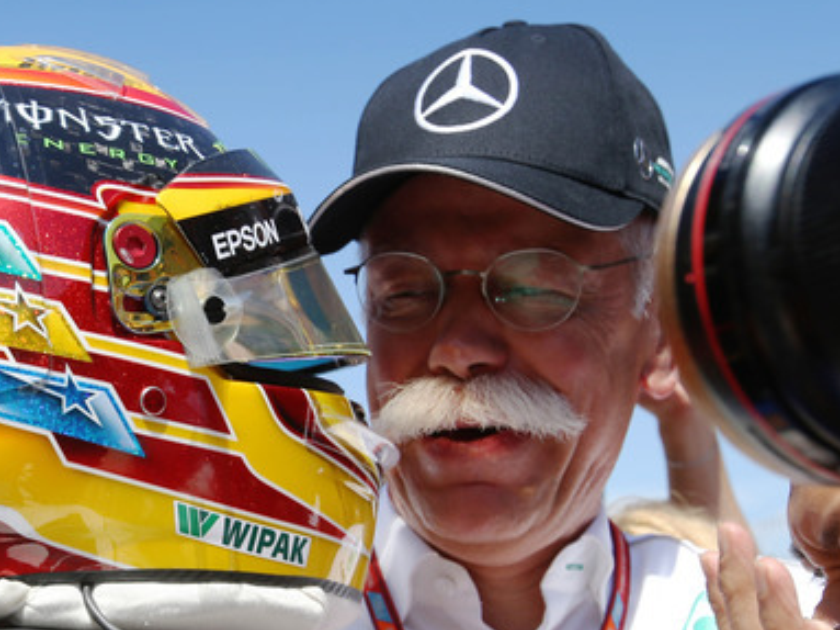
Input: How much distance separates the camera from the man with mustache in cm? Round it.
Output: 118 cm
